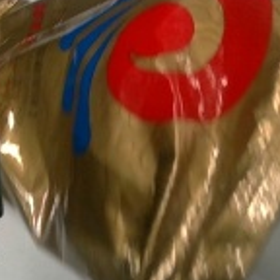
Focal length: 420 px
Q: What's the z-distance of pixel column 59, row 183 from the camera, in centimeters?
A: 12.7 cm
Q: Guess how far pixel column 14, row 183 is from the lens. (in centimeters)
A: 13.9 cm
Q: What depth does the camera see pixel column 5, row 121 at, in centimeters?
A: 14.5 cm
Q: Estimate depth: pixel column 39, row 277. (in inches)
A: 6.1 in
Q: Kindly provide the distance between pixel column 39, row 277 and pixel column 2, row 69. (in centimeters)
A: 7.8 cm
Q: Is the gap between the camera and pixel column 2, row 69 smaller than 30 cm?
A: yes
